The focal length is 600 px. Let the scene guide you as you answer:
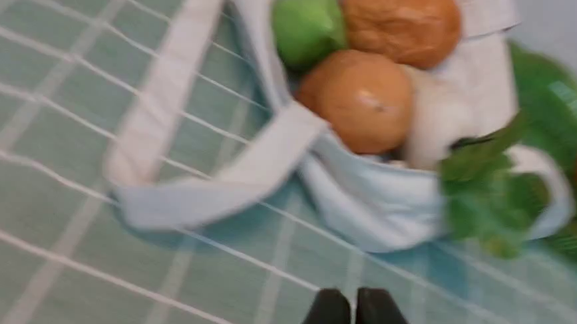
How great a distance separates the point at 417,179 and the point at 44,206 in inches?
6.67

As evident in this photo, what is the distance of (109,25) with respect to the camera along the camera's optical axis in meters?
0.35

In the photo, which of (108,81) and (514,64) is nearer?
(108,81)

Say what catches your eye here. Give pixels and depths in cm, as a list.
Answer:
- bag (374,201): 31.0 cm

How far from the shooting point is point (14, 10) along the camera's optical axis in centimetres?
32.1

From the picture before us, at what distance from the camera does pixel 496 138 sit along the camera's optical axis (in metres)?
0.28

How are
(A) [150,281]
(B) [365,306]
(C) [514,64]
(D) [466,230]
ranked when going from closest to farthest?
(B) [365,306] < (A) [150,281] < (D) [466,230] < (C) [514,64]

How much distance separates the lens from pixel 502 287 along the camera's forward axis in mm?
396

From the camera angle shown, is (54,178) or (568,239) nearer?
(54,178)

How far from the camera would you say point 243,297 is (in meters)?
0.28

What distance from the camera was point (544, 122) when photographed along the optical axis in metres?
0.56

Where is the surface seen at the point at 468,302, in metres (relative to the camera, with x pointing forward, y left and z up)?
(0.365, -0.112, -0.088)

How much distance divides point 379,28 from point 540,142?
0.852ft

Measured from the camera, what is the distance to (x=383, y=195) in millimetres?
305

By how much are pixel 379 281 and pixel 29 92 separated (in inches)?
7.82

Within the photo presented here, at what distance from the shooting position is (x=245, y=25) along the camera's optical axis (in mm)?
335

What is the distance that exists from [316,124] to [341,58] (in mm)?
50

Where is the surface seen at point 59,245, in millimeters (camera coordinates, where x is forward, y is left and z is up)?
(246, 89, -33)
